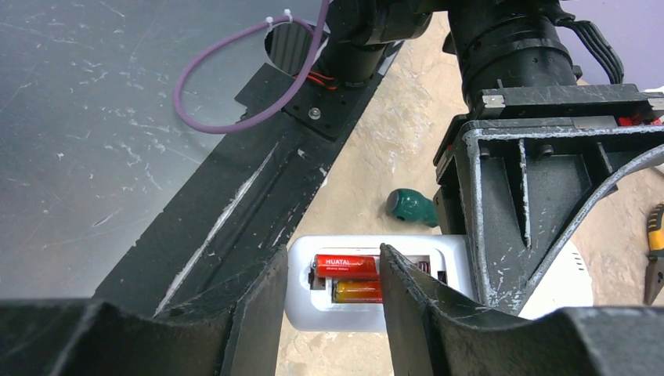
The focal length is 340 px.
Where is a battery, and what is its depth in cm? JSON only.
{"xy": [351, 291], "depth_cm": 14.8}
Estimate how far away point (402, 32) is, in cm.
31.3
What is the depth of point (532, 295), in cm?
14.6
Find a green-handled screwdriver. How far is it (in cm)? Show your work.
Pixel: (409, 207)
Endpoints: (410, 222), (416, 191)
Span in pixels = √((416 - 410)² + (222 - 191)²) = 32 px
Real span ≈ 3.1 cm
Distance from the camera = focal length · real span / span in pixels = 340 · 3.1 / 32 = 32.9 cm
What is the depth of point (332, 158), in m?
0.366
